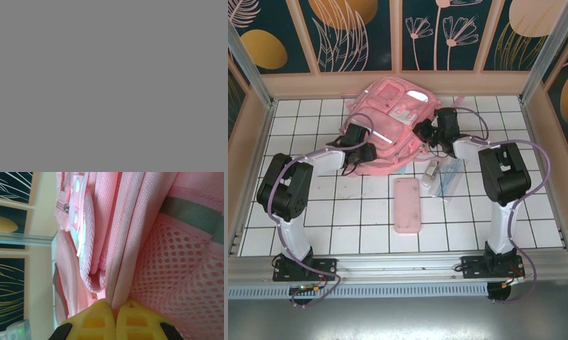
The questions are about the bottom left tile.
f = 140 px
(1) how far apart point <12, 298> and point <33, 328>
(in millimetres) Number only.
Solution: 161
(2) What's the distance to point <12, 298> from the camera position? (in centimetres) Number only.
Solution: 59
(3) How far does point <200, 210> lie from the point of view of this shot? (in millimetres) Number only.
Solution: 67
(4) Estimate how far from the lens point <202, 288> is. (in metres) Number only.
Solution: 0.07
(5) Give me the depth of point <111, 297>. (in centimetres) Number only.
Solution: 9
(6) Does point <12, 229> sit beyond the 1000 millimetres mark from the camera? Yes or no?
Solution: no
